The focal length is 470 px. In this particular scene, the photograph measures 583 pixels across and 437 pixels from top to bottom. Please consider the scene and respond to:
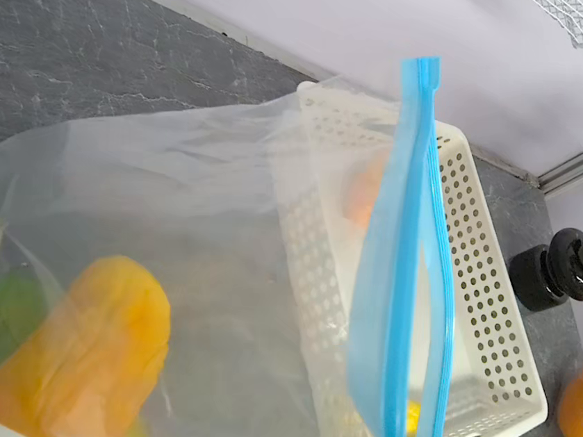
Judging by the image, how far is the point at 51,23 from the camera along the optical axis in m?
0.438

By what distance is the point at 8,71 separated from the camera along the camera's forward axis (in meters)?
0.406

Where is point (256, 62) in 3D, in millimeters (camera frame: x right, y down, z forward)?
(-31, -159, 548)

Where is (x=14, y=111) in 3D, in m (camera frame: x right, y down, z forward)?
(-0.191, -0.070, 0.395)

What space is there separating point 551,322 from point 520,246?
0.411 feet

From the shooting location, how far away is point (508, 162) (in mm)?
824

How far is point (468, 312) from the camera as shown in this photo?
0.541 meters

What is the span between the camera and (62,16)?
0.447 m

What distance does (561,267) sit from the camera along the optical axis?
23.40 inches

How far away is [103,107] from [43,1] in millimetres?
92

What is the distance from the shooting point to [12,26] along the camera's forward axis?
1.384 ft

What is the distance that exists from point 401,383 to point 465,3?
53.7 cm

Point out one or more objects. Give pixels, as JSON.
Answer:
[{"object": "blue zipper", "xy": [407, 273]}]

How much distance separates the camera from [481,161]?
74.0cm
